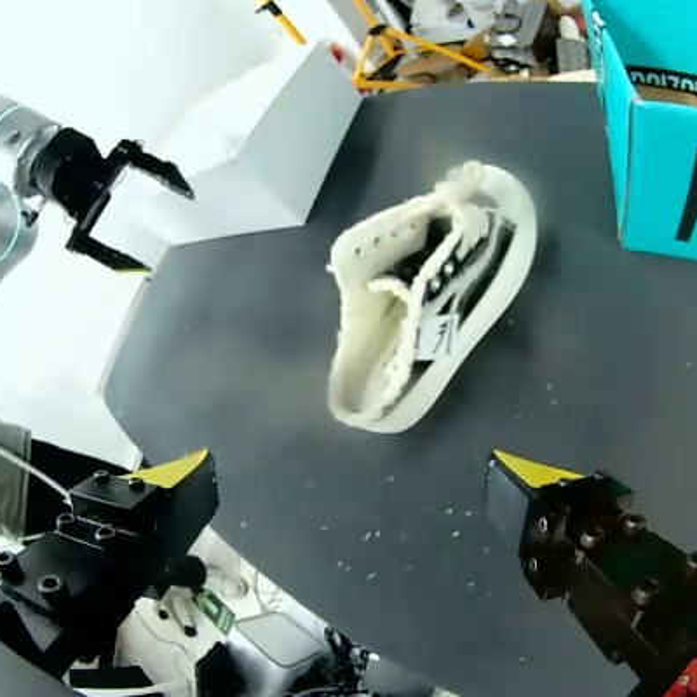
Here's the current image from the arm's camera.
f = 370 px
Before the grasp: does the shoe fit within a 3 inches grip aperture?
Options: No | Yes
No
How far would I have to move to get from the shoe at [429, 309] to the white box at [283, 136] in a straight line?
Options: 12.9 inches | 2.7 inches | 28.0 inches | 5.9 inches
12.9 inches
between the shoe and the white box which is further from camera
Options: the white box | the shoe
the white box
